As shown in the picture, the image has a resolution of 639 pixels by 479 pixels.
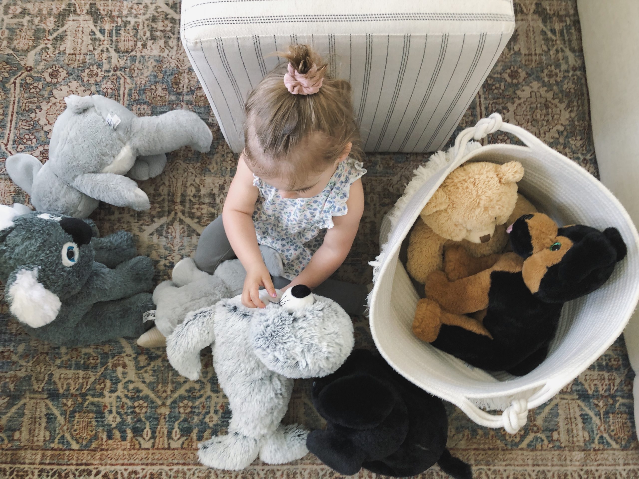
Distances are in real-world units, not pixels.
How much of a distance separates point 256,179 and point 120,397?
0.64 meters

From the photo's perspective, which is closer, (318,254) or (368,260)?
(318,254)

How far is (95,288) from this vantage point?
957 mm

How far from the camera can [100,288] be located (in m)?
0.96

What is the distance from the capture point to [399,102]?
87 cm

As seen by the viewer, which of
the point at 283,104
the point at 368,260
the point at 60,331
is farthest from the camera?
the point at 368,260

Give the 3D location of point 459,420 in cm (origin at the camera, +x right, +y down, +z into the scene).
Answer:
(34, 44, 103)

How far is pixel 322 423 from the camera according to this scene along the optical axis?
103 cm

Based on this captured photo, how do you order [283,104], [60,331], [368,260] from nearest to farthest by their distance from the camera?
[283,104] → [60,331] → [368,260]

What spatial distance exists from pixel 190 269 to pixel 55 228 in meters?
0.30

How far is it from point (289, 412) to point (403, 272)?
43cm

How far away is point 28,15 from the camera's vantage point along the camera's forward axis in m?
1.20

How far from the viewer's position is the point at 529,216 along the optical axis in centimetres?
84

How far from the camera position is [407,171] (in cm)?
115

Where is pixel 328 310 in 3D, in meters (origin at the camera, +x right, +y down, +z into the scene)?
(0.02, 0.13, 0.77)

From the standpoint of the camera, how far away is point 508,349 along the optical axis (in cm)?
89

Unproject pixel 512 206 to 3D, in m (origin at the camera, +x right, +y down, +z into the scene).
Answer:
(0.38, -0.07, 0.86)

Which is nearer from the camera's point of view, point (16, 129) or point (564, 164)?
point (564, 164)

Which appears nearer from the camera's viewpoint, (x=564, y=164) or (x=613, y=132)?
(x=564, y=164)

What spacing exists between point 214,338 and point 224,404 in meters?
0.22

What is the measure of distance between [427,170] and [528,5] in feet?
2.51

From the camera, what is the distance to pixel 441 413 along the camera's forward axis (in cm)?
93

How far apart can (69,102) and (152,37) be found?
13.1 inches
